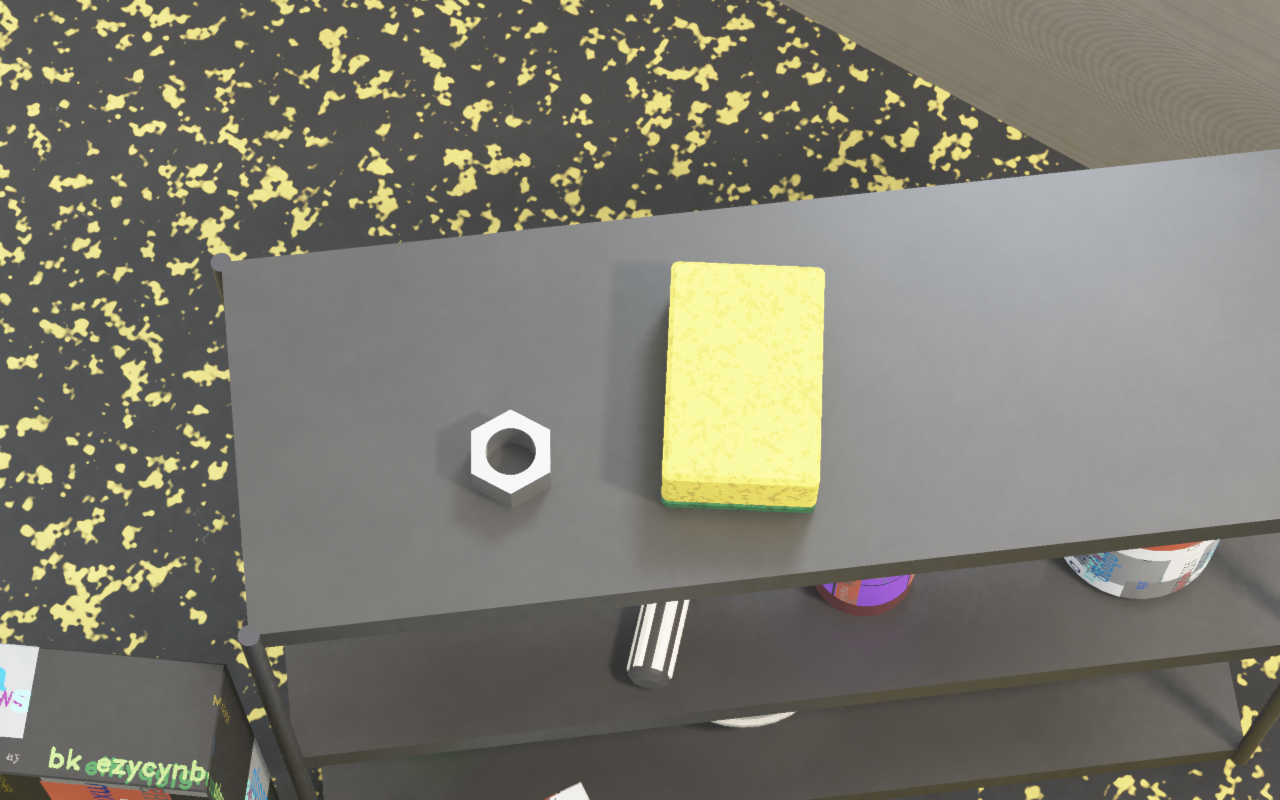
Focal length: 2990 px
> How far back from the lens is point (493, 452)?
approximately 1.24 metres
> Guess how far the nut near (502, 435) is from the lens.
approximately 1.23 metres
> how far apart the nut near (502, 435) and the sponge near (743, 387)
approximately 0.10 metres
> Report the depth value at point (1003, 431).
approximately 1.24 metres
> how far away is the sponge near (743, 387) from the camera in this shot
approximately 1.22 metres
